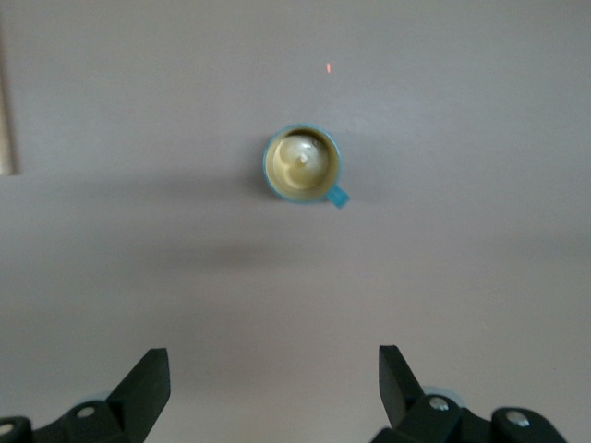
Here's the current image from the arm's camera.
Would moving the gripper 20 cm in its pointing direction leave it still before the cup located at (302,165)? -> Yes.
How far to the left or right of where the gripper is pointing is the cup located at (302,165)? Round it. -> Right 2 cm.
